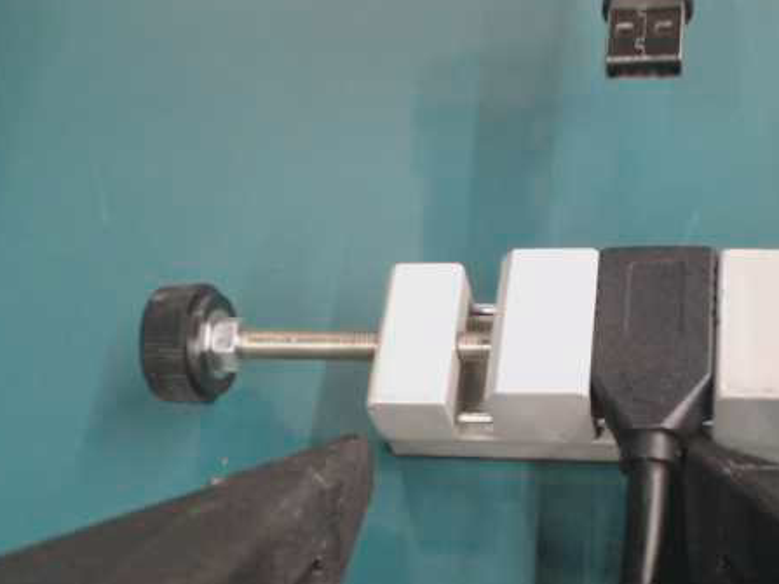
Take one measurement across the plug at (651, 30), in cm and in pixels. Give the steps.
Real size ~ 1.0 cm
Opposite edges: (607, 30), (685, 30)
Size in the image = 685 - 607 = 78 px
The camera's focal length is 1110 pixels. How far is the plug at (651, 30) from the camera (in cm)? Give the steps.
Distance from the camera = focal length * real size / size in the image = 1110 * 1.0 / 78 = 14.2 cm
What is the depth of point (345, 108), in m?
0.205
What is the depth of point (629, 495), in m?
0.154
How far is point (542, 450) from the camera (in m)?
0.158
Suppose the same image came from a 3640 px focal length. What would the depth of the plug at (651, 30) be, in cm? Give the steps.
Distance from the camera = focal length * real size / size in the image = 3640 * 1.0 / 78 = 46.7 cm
